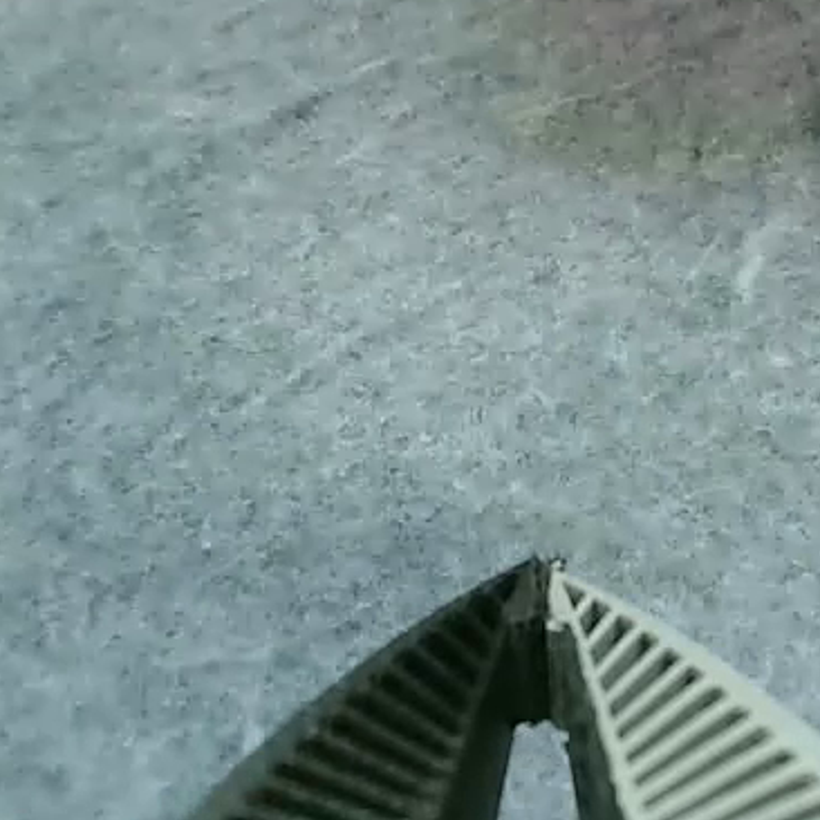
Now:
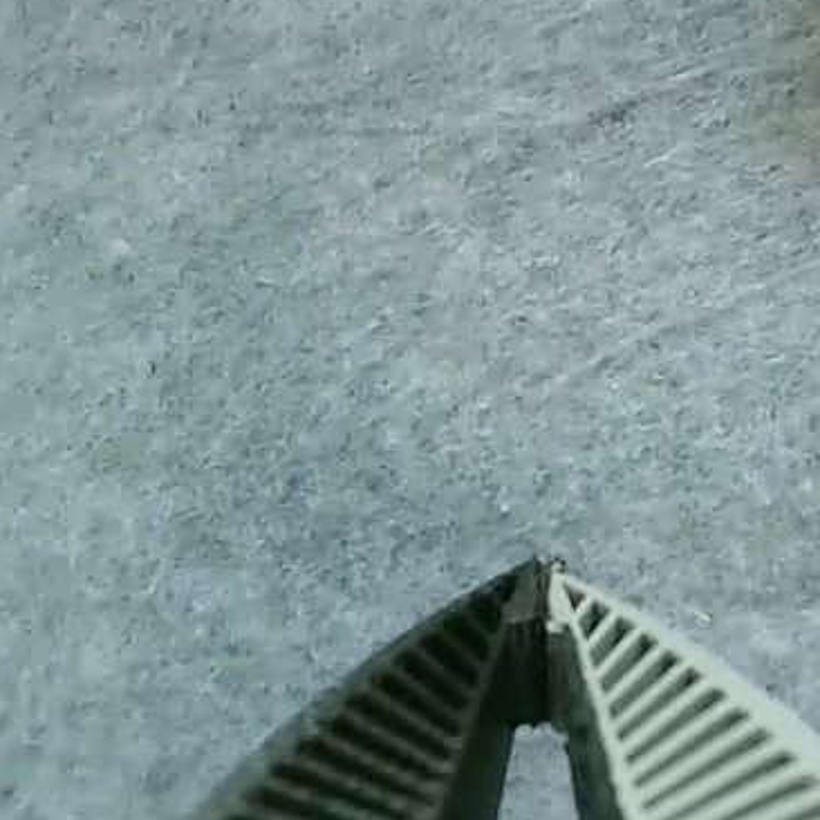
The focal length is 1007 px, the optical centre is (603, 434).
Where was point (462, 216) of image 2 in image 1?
[142, 232]
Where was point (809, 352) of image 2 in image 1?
[512, 348]
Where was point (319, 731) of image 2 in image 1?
on the gripper
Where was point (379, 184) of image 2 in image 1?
[49, 204]
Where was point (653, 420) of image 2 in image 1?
[358, 434]
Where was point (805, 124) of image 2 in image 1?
[493, 111]
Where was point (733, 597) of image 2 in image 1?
hidden
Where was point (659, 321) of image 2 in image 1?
[358, 329]
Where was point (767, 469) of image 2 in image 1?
[477, 474]
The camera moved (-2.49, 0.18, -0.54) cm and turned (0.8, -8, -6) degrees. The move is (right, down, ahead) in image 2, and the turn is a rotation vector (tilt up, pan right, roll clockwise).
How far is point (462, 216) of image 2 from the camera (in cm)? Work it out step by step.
Same point in image 1: (142, 232)
Lens distortion: small
Corrected for the turn = (142, 232) rotated by (-0.8, 8, 6) degrees = (325, 219)
Shift in x = 325 - 462 = -137 px
Pixels from centre = 325 - 603 = -278 px
Depth = (focal length × move right - pixels from centre × move ahead) / shift = (1007 × (-2.49) - (-278) × (-0.54)) / (-137) = (-2507.43 - 150.12) / (-137) = -2657.55 / (-137) = 19.4 cm
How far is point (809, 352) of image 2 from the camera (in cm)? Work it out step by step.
Same point in image 1: (512, 348)
Lens distortion: small
Corrected for the turn = (512, 348) rotated by (-0.8, 8, 6) degrees = (661, 361)
Shift in x = 661 - 809 = -148 px
Pixels from centre = 661 - 603 = 58 px
Depth = (focal length × move right - pixels from centre × move ahead) / shift = (1007 × (-2.49) - 58 × (-0.54)) / (-148) = (-2507.43 - (-31.32)) / (-148) = -2476.11 / (-148) = 16.7 cm
